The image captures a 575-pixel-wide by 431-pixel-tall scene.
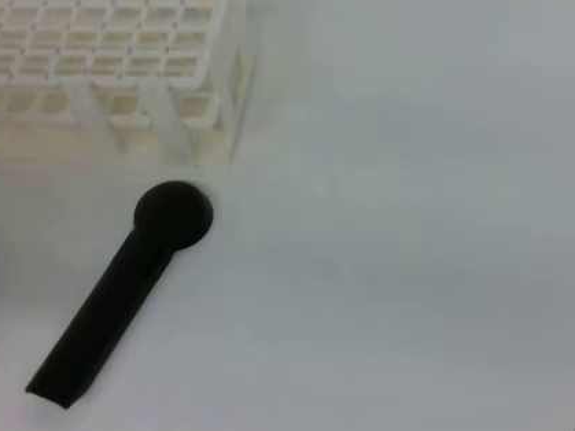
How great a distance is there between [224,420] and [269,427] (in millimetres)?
22

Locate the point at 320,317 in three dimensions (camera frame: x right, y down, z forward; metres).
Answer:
(0.016, 0.051, 0.410)

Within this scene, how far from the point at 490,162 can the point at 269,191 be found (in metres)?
0.12

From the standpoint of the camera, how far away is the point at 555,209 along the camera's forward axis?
1.418 ft

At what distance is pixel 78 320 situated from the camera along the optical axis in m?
0.41

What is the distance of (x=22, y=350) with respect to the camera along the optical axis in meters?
0.41

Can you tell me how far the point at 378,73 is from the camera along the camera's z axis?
49.6 centimetres

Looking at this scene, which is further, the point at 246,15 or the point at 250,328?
the point at 246,15

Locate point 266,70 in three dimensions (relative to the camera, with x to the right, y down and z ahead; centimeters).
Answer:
(-1.2, -8.7, 50.6)

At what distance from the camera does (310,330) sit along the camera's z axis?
40.7cm

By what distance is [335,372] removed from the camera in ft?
1.29

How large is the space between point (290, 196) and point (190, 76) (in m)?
0.09

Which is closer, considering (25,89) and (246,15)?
(25,89)

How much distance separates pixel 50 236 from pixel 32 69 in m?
0.09

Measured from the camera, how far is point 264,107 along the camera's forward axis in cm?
48.9

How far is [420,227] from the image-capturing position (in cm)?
43.4

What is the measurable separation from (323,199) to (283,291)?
59mm

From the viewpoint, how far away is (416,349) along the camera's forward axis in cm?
39.6

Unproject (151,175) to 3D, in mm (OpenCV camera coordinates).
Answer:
(-76, -23, 467)

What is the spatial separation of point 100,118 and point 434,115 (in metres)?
0.18

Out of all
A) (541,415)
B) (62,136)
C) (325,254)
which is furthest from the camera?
(62,136)

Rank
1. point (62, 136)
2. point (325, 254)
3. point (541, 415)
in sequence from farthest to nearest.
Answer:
point (62, 136) → point (325, 254) → point (541, 415)

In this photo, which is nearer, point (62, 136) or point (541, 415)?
point (541, 415)
